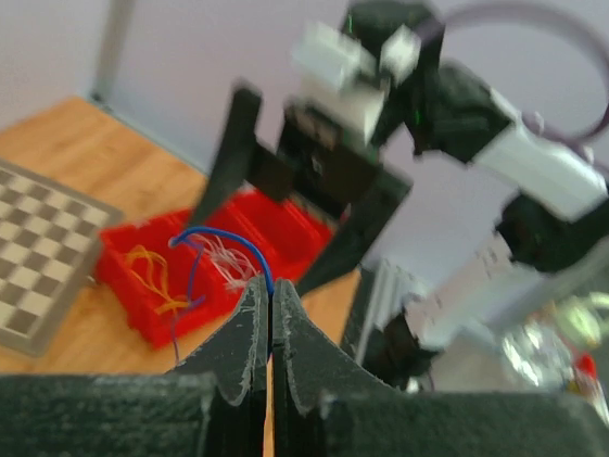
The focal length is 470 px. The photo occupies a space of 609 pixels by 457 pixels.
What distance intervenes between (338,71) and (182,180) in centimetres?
70.3

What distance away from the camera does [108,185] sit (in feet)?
2.704

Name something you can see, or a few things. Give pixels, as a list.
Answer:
- blue cable (239, 240)

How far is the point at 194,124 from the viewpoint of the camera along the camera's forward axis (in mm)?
1018

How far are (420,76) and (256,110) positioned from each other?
0.449 feet

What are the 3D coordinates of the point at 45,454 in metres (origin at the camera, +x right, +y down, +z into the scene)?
(-0.017, 0.015, 0.030)

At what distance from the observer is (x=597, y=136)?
31.85 inches

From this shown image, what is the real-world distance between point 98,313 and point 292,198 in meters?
0.410

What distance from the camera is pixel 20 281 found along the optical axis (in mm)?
596

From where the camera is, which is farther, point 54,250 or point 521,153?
point 54,250

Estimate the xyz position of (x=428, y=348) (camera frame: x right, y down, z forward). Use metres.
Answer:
(0.185, 0.181, 0.718)

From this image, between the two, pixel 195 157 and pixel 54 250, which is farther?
pixel 195 157

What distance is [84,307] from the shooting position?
643mm

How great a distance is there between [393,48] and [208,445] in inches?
12.97

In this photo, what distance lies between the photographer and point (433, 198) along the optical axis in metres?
0.963

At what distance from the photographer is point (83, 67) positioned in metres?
0.927

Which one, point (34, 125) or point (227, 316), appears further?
point (34, 125)

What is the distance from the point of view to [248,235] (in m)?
0.798
